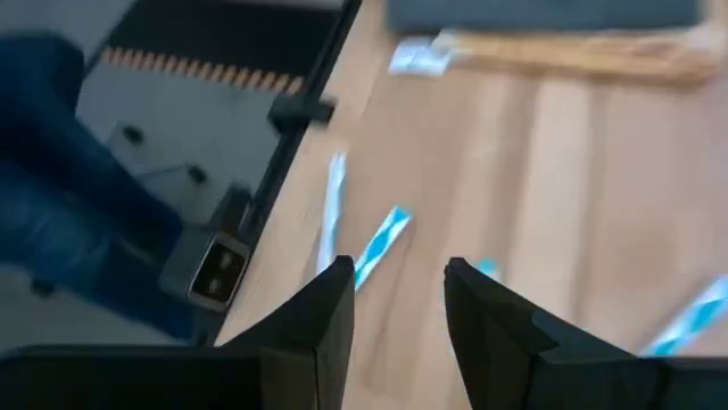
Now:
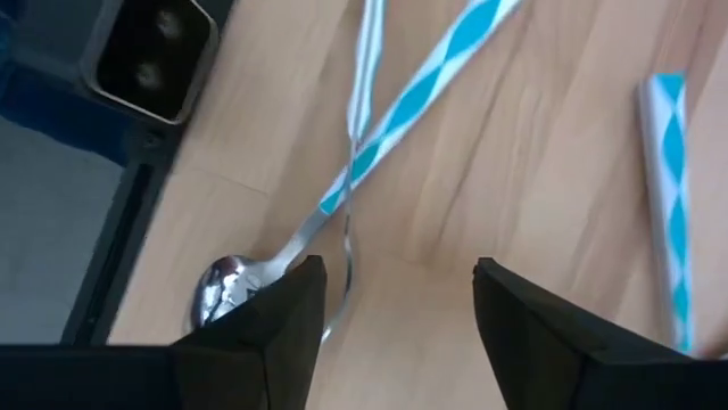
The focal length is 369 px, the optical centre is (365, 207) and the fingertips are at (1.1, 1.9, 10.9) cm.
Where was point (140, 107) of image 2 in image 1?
[208, 300]
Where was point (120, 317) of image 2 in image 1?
out of view
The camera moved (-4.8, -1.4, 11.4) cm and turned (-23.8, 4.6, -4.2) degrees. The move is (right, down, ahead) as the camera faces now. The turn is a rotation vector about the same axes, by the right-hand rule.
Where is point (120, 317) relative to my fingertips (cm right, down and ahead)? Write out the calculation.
Match in image 1: out of view, so can't triangulate
Depth: about 14.6 cm
Right of the camera: about -9.9 cm
Down from the camera: about 4.4 cm
Offset = (right, down, depth) - fingertips = (-9.9, 4.4, 14.6) - (1.1, 1.9, 10.9) = (-11.0, 2.5, 3.7) cm
Between the fingers? no
